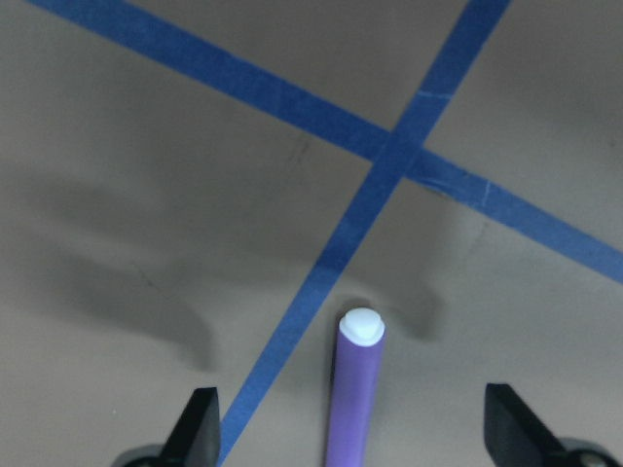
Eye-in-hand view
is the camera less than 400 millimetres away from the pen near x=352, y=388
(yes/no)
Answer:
yes
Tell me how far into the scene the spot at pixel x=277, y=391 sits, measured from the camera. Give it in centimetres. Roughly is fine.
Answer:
Somewhere near 17 centimetres.
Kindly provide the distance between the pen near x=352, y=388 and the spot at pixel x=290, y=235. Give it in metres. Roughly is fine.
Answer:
Approximately 0.06 metres.
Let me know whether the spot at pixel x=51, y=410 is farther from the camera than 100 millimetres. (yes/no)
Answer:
yes
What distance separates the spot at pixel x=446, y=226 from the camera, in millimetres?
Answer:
Its depth is about 144 millimetres.
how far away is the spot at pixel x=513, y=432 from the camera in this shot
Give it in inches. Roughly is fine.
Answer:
The depth is 5 inches.
